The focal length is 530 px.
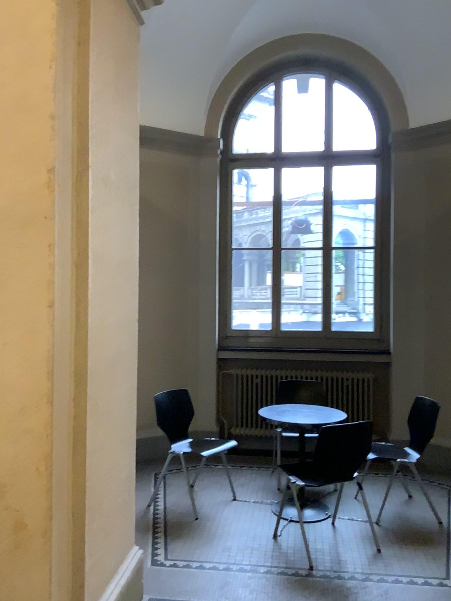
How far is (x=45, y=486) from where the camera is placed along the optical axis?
6.34 ft

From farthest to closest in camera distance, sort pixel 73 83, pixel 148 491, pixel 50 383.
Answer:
pixel 148 491 → pixel 73 83 → pixel 50 383

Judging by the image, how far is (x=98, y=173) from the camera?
2.23 meters

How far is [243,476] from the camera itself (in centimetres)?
464

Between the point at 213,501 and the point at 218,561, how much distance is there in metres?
0.91

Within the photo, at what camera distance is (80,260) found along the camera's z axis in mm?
2115

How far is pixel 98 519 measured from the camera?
2.30 m

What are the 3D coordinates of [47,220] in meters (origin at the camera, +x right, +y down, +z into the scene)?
(-0.64, -0.29, 1.92)

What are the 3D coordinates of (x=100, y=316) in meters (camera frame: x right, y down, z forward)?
(-0.53, 0.07, 2.29)

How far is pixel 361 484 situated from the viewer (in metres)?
4.41

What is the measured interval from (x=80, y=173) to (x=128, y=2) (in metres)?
1.04

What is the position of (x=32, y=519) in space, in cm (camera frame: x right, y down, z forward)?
(-69, 78, 193)

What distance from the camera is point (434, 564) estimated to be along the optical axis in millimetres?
3173

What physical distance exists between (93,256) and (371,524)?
2.75m

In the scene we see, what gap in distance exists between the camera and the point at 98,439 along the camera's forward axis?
89.7 inches

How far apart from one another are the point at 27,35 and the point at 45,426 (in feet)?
4.63

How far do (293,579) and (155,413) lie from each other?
179 cm

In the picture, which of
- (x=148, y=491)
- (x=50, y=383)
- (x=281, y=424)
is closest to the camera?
(x=50, y=383)

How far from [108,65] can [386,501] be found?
354 centimetres

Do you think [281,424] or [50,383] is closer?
[50,383]

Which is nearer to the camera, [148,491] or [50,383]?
[50,383]

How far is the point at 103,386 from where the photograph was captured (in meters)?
2.33
